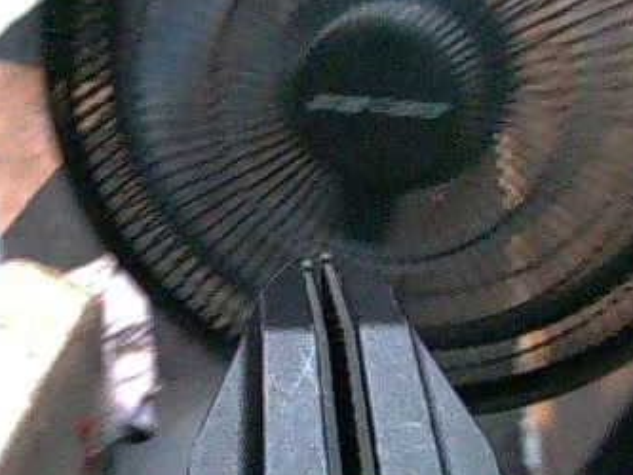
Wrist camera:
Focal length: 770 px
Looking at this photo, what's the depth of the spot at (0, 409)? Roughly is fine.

About 19 in.

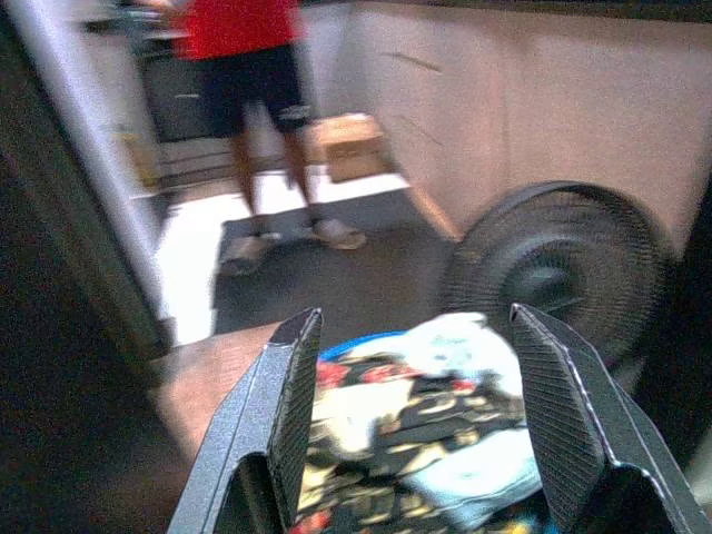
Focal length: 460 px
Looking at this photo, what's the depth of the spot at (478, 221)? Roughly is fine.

About 23 in.

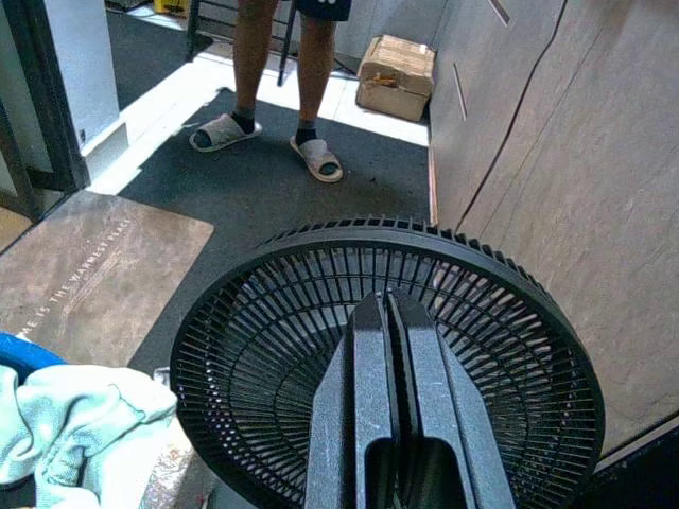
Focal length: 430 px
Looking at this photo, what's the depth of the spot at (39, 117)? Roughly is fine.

About 37 in.

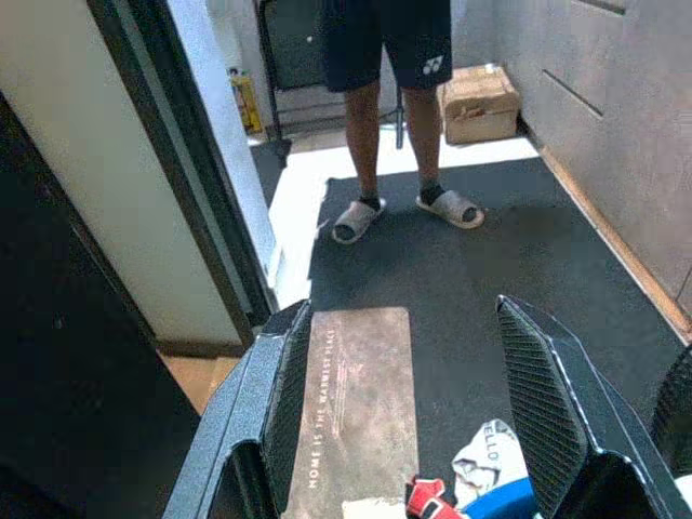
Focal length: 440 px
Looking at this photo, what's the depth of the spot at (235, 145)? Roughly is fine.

About 41 in.

